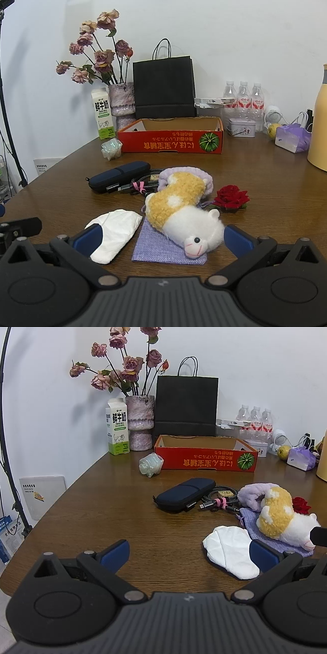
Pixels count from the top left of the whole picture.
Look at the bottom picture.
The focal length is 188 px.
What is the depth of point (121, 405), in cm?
65.1
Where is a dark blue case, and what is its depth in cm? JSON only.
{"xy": [186, 494], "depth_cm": 36.2}
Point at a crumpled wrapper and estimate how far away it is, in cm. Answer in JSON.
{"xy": [150, 464], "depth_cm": 48.7}
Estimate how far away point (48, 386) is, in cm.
65.8
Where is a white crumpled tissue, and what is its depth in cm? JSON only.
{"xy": [231, 549], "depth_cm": 26.1}
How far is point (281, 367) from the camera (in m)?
0.705
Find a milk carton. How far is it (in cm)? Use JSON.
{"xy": [117, 427], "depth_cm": 67.1}
